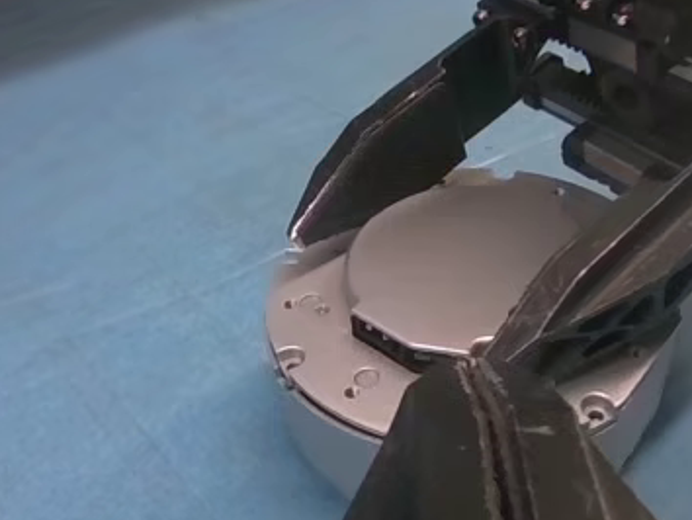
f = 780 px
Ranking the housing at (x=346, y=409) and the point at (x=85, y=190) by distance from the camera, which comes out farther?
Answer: point at (x=85, y=190)
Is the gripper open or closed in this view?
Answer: Open, with its fingers apart
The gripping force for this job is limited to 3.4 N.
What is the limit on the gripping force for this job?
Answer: The gripping force is limited to 3.4 N.
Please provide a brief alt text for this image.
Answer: Black gripper over a round silver device
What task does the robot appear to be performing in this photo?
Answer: The robot appears to be handling a round metallic part with its gripper.
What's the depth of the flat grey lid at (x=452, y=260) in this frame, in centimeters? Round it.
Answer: 17
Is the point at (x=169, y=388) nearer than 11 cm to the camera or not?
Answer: No
